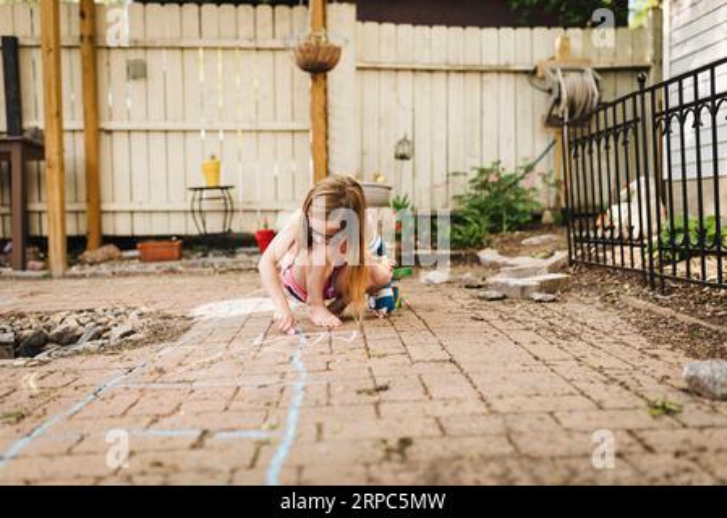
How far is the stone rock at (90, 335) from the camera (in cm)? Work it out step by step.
Edges: (76, 343), (103, 326)
Physical size ≈ 17.4 cm
Size in pixels = √((103 − 76)² + (343 − 326)²) = 32 px
Focal length ≈ 610 px
Distance = focal length × physical size / size in pixels = 610 × 17.4 / 32 = 331.7 cm
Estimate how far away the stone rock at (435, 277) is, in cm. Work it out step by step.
Edges: (419, 278), (450, 276)
Physical size ≈ 24.8 cm
Size in pixels = √((450 − 419)² + (278 − 276)²) = 31 px
Distance = focal length × physical size / size in pixels = 610 × 24.8 / 31 = 488.0 cm
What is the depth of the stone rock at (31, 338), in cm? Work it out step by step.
Edges: (20, 339), (47, 339)
Physical size ≈ 15.4 cm
Size in pixels = 47 − 20 = 27 px
Distance = focal length × physical size / size in pixels = 610 × 15.4 / 27 = 347.9 cm
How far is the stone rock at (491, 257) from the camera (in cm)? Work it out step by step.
Edges: (477, 256), (509, 257)
Physical size ≈ 28.6 cm
Size in pixels = √((509 − 477)² + (257 − 256)²) = 32 px
Distance = focal length × physical size / size in pixels = 610 × 28.6 / 32 = 545.2 cm
